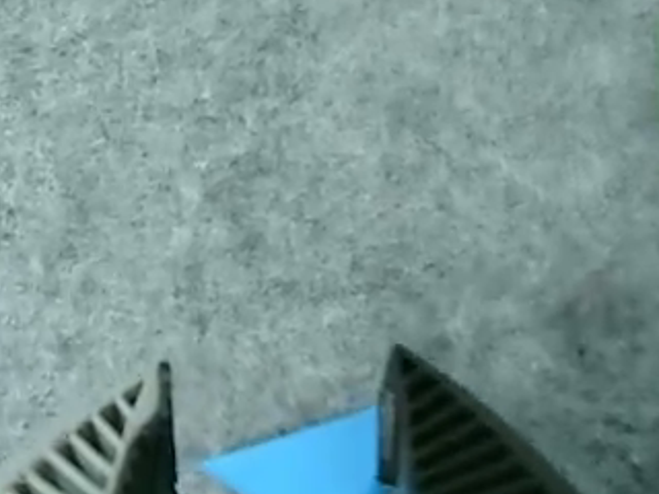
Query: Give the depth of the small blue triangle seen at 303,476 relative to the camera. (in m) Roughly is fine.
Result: Roughly 0.18 m.
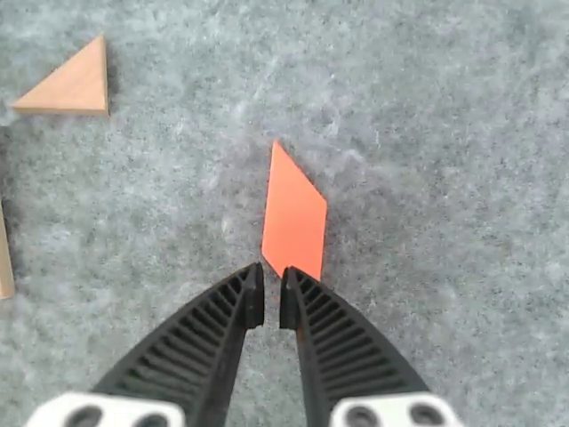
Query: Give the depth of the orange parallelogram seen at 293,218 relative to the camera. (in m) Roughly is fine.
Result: Roughly 0.17 m.
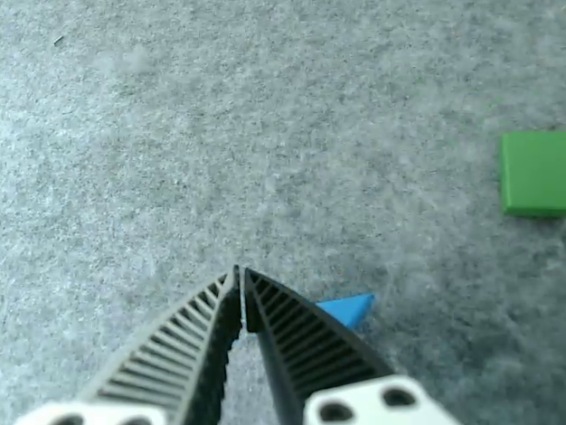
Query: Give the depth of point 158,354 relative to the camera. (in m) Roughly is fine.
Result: Roughly 0.09 m.
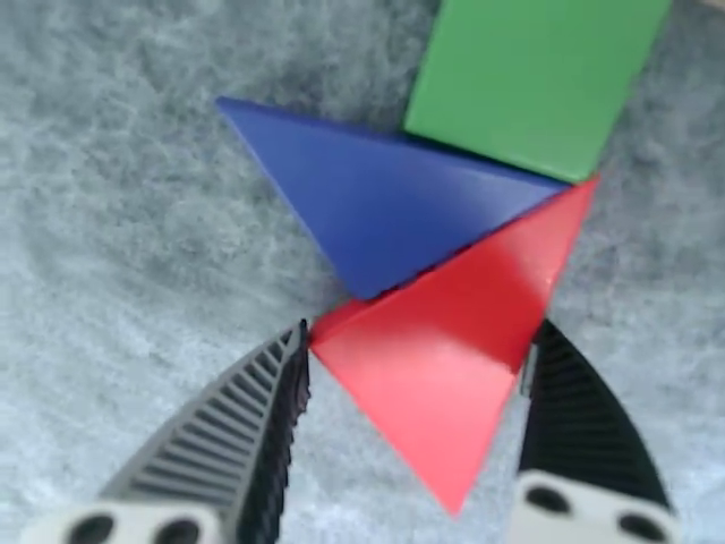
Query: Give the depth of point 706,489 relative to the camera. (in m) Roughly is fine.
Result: Roughly 0.15 m.
